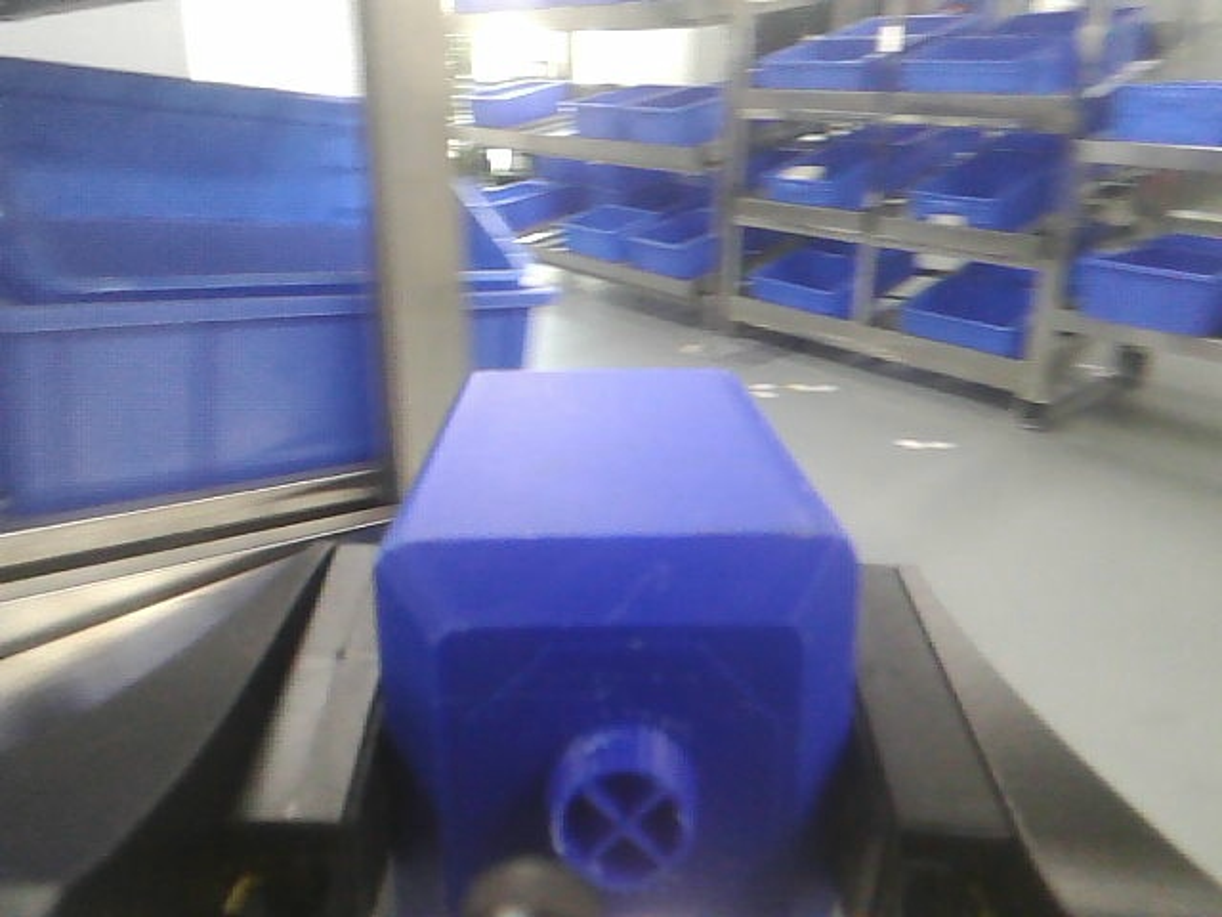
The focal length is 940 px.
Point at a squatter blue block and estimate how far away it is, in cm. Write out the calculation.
Location: (617, 577)
Opposite edges: (380, 642), (852, 642)
Size in pixels = 852 - 380 = 472 px
Actual size ≈ 4.1 cm
Depth = focal length · actual size / size in pixels = 940 · 4.1 / 472 = 8.2 cm
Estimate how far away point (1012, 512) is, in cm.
254.6
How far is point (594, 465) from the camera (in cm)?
9.5
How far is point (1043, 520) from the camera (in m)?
2.51
